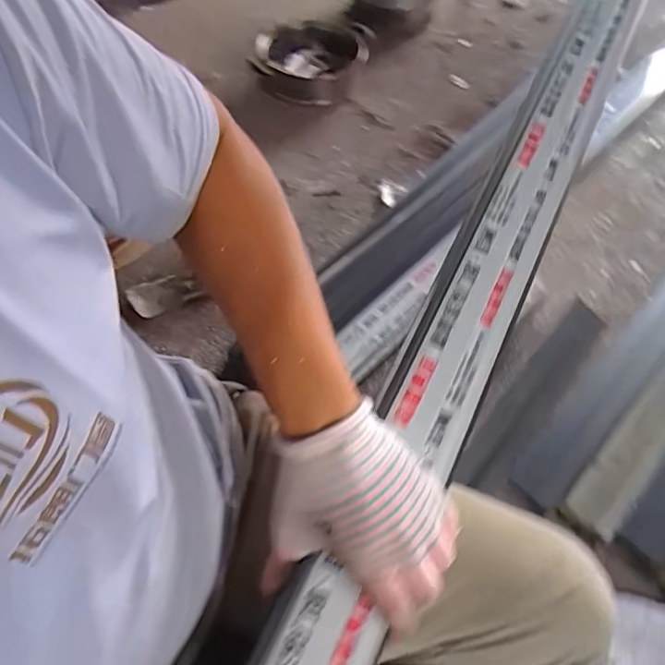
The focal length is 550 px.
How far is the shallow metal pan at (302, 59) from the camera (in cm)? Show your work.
Edges: (247, 60), (368, 59)
True span ≈ 33.7 cm
Span in pixels = √((368 - 247)² + (60 - 59)²) = 121 px
Depth = focal length × true span / span in pixels = 550 × 33.7 / 121 = 153.2 cm
